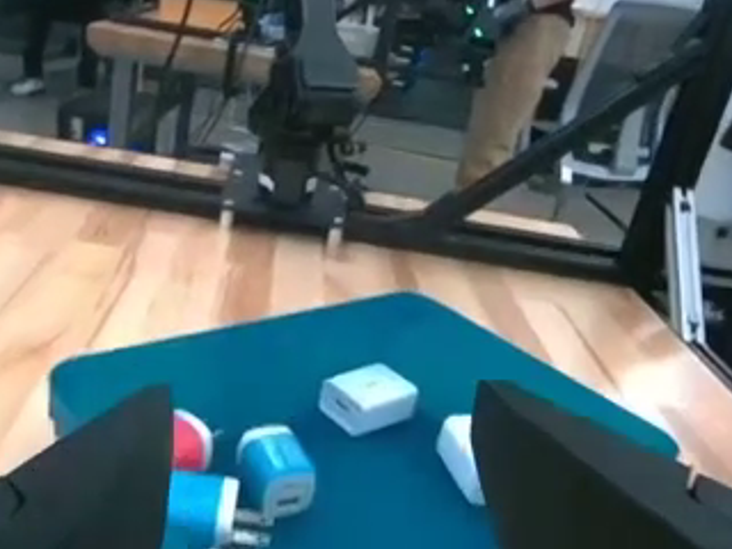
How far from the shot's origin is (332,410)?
0.448m

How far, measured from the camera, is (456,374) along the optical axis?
0.469 metres

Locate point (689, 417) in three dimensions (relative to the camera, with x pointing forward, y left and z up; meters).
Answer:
(0.565, -0.230, -0.103)

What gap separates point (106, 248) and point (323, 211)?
0.224 meters

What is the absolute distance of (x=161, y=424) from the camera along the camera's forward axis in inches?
3.58

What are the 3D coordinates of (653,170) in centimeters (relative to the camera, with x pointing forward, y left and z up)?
(76.8, -27.7, 10.2)

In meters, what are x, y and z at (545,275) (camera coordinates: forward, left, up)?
(0.782, -0.178, -0.002)

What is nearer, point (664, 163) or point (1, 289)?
point (1, 289)

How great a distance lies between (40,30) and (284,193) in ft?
15.528

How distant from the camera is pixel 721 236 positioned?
504.2 cm

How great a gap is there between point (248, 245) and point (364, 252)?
118 millimetres

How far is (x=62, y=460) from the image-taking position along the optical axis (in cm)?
7.4

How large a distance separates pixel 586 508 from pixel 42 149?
884 millimetres

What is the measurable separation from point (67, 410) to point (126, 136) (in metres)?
2.146

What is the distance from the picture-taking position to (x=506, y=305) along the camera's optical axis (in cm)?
68.6

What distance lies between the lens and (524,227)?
0.907 m

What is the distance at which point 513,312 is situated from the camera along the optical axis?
679mm

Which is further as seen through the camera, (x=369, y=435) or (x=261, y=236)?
(x=261, y=236)

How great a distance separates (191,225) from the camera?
708 millimetres

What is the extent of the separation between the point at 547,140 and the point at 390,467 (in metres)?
0.427

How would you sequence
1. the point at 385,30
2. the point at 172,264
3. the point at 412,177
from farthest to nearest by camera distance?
the point at 412,177 → the point at 385,30 → the point at 172,264

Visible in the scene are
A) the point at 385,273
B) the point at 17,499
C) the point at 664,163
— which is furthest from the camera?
the point at 664,163

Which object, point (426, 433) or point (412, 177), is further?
point (412, 177)
